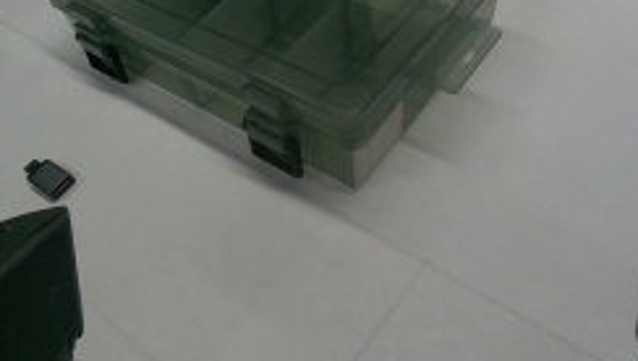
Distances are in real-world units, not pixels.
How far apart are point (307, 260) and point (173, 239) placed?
60 mm

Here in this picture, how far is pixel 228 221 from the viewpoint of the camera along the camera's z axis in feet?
0.81

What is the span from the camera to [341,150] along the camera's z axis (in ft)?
0.73

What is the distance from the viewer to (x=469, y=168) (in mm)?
248

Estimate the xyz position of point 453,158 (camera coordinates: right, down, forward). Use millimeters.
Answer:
(59, -10, 252)

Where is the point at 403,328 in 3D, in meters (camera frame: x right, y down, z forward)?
(0.031, 0.055, 0.210)

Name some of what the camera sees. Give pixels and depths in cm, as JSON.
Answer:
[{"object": "box", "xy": [281, 24], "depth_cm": 30.4}, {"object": "adapter", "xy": [50, 176], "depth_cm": 26.5}]

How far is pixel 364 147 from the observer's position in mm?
224

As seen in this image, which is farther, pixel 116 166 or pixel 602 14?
pixel 602 14

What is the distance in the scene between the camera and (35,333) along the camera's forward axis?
7.4 cm

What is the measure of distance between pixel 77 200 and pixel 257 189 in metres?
0.09

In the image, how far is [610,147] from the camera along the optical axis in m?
0.25

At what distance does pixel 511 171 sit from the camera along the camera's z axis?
0.803 feet

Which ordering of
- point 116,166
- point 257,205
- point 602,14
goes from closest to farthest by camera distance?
1. point 257,205
2. point 116,166
3. point 602,14

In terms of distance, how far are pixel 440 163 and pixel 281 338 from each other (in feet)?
0.34

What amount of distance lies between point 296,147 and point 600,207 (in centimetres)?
12.5

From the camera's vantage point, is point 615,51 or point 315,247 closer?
point 315,247

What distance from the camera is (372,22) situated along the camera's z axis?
0.25 meters
